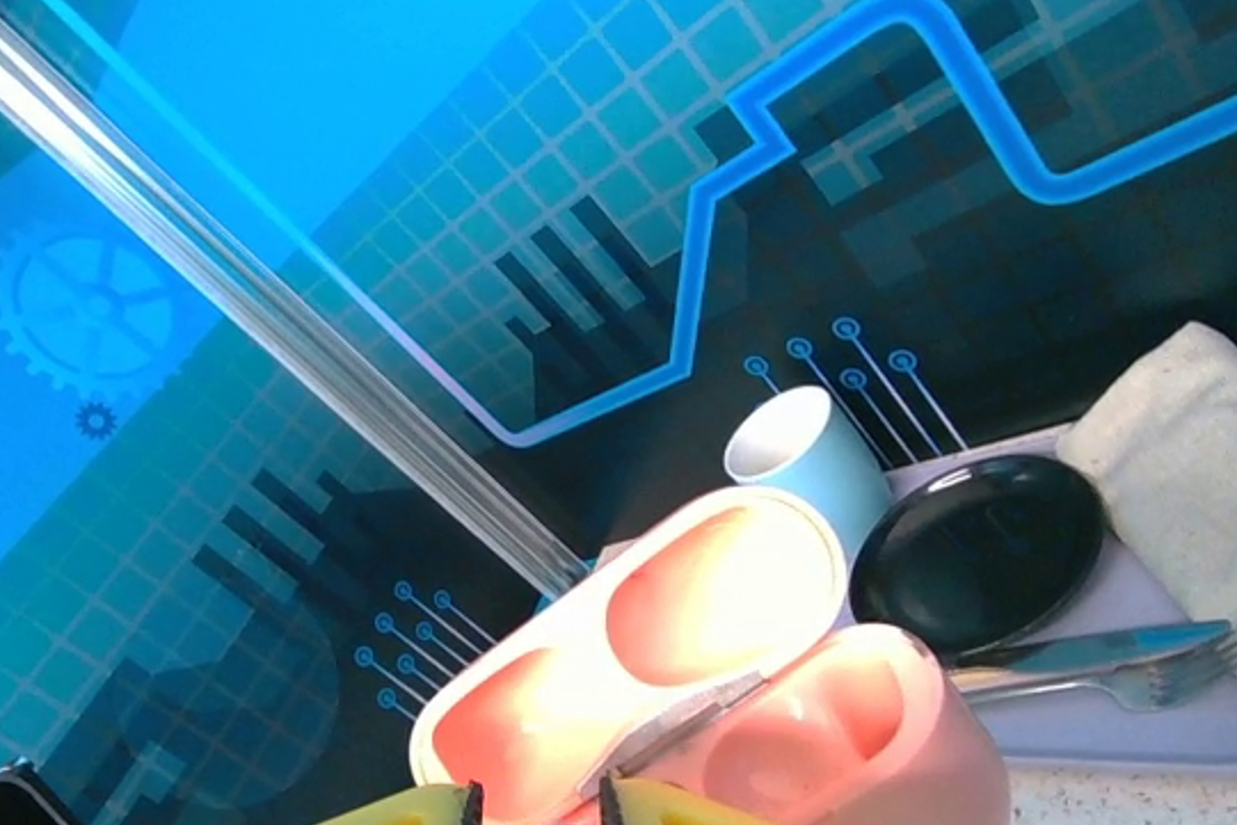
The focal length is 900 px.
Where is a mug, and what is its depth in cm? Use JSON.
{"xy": [801, 446], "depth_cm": 61.0}
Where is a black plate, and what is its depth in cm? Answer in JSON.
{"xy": [988, 549], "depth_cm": 52.6}
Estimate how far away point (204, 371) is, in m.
0.769
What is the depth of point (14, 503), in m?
0.654
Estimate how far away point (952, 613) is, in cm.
51.7
